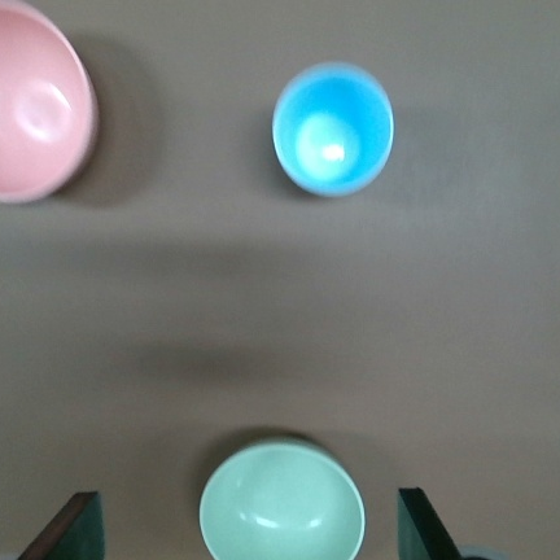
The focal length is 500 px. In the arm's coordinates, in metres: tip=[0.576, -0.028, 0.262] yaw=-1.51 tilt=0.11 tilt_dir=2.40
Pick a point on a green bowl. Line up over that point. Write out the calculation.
Green bowl: pixel (281, 515)
Where the gripper would land: (293, 322)
Gap right in the image ≈ -0.011 m
Gap up in the image ≈ -0.175 m
Image right, in the arm's axes = (cos(yaw), sin(yaw)) = (cos(-1.51), sin(-1.51)) = (0.061, -0.998)
Image up, in the arm's axes = (-sin(yaw), cos(yaw)) = (0.998, 0.061)
Move = gap right * image right + gap up * image up = -0.011 * (0.061, -0.998) + (-0.175) * (0.998, 0.061) = (-0.175, 0.000) m
Goal = tip + move = (0.576, -0.028) + (-0.175, 0.000) = (0.401, -0.028) m
Length of the move = sqrt((-0.175)^2 + 0.000^2) = 0.175 m
Already lined up (within 0.02 m)? 0.175 >= 0.02, so no
